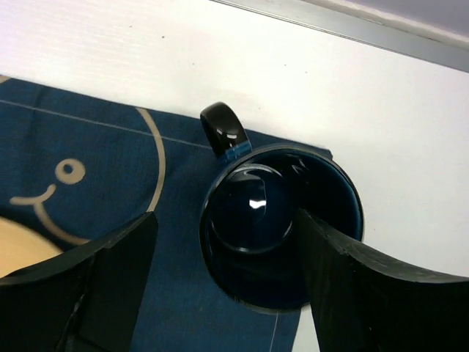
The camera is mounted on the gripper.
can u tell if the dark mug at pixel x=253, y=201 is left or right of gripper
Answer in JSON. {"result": "right"}
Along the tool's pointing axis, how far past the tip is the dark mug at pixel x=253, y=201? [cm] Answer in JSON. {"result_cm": 4.4}
